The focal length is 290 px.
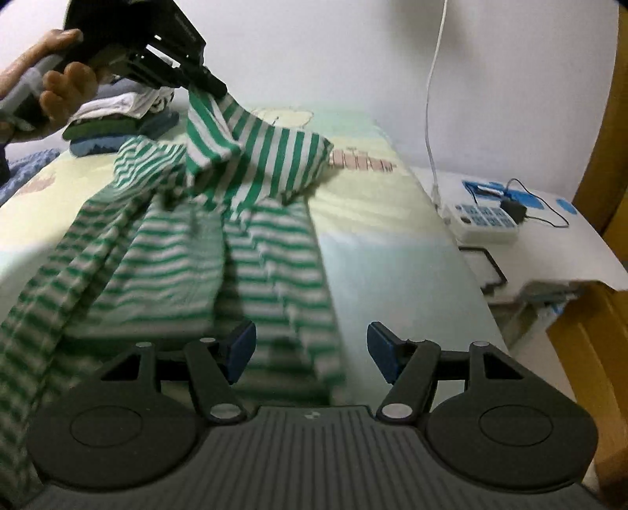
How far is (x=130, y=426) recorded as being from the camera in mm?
42

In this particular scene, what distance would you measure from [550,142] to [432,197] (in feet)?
1.843

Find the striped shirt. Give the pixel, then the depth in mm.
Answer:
(219,235), 252 mm

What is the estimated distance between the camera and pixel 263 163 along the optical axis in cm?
29.8

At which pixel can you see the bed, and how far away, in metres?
[392,251], 0.266 metres

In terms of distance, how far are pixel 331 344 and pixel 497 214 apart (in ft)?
1.716

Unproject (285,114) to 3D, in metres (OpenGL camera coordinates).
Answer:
(-0.063, 0.315, -0.600)

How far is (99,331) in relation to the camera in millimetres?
159

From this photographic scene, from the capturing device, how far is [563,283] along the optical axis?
0.440 m

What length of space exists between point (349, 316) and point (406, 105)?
639 mm

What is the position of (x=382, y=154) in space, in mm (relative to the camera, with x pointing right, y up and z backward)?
(114, 167, -454)

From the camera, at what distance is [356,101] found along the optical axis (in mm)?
642

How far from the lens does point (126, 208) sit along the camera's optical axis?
0.249m

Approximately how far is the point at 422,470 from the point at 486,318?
0.218m

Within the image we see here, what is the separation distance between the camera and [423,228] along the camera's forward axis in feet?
0.977

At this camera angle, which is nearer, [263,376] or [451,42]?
[263,376]

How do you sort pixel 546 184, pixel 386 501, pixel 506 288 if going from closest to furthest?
pixel 386 501
pixel 506 288
pixel 546 184

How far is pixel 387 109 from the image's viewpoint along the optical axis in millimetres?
652

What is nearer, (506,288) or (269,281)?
(269,281)
